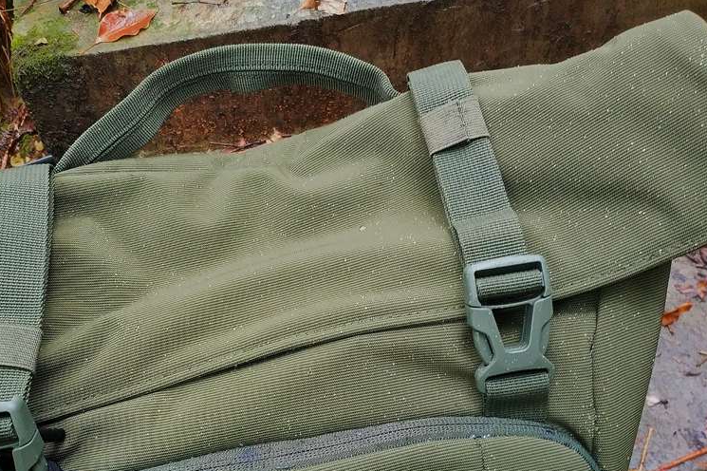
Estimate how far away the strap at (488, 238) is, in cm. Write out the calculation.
Edges: (451, 62), (532, 417)
Actual span ~ 15.2 cm
Apparent span = sqrt((532 - 451)**2 + (417 - 62)**2) = 364 px
Focal length ~ 900 px
Depth = focal length * actual span / apparent span = 900 * 15.2 / 364 = 37.6 cm
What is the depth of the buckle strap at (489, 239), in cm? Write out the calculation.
Edges: (450, 61), (532, 416)
Actual span ~ 15.2 cm
Apparent span = sqrt((532 - 450)**2 + (416 - 61)**2) = 364 px
Depth = focal length * actual span / apparent span = 900 * 15.2 / 364 = 37.6 cm
